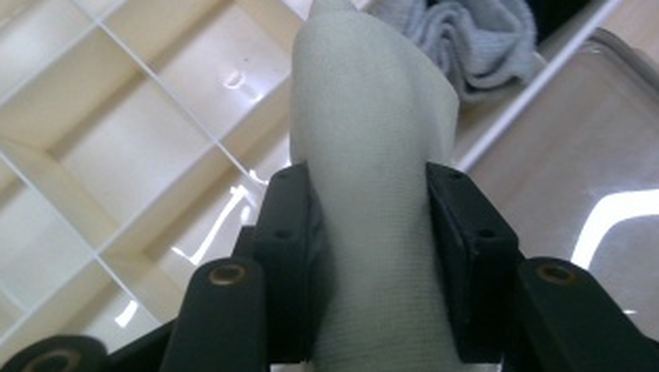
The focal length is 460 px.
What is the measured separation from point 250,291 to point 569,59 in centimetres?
23.0

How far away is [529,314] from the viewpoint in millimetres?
65

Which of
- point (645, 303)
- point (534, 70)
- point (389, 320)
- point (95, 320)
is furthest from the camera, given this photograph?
point (645, 303)

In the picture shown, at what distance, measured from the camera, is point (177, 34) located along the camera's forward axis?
0.21 metres

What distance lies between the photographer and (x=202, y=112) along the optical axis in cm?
21.1

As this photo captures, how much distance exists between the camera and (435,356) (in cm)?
8.1

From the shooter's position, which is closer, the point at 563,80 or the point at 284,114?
the point at 284,114

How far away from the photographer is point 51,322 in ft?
0.57

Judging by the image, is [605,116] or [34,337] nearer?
[34,337]

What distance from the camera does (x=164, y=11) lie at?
0.19m

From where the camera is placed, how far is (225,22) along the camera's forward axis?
216mm

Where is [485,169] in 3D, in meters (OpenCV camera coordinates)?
(0.076, -0.008, 0.223)

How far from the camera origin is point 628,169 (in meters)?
0.23

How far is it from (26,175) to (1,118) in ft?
0.08

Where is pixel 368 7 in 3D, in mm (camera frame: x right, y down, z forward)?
(15, -70, 177)

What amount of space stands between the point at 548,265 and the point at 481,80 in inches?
3.89

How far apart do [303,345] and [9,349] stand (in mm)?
136

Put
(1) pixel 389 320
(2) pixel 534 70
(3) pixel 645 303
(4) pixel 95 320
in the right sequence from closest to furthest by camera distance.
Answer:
(1) pixel 389 320 → (2) pixel 534 70 → (4) pixel 95 320 → (3) pixel 645 303

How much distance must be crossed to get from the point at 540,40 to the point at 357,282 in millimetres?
142

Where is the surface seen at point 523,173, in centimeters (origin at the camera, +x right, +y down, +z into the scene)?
(9.5, -0.6, 22.5)

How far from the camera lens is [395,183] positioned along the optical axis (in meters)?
0.09

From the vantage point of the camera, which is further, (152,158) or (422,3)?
(152,158)

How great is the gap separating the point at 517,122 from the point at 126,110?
0.619 feet
